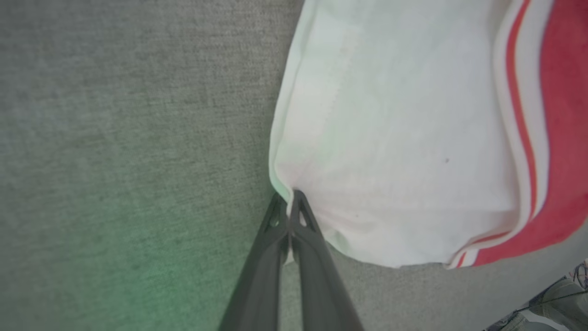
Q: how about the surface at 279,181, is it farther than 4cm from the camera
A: Yes.
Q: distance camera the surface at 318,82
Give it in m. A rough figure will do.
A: Somewhere near 0.09m.
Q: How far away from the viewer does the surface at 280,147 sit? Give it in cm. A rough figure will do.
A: The depth is 9cm.
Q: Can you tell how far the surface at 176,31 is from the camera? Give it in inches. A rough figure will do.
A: Roughly 3in from the viewpoint.
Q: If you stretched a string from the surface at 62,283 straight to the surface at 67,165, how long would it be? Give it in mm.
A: Just about 42mm.
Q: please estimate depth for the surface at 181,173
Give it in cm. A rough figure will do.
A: Close to 8cm.
